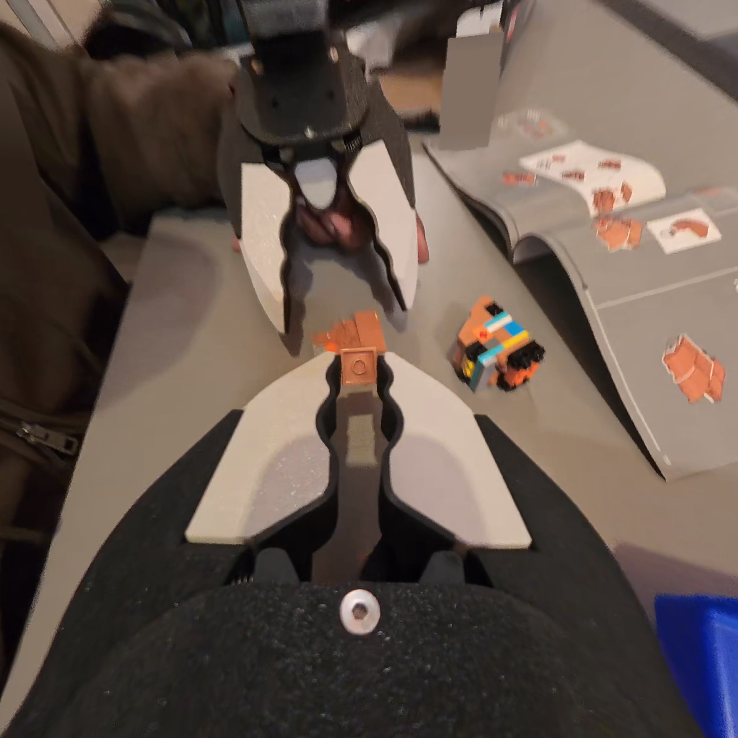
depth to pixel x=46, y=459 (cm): 20.0
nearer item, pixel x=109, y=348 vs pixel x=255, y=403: pixel x=255, y=403
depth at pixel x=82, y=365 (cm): 23.9
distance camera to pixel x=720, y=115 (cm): 31.7
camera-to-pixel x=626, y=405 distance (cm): 18.4
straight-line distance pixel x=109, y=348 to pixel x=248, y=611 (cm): 29.3
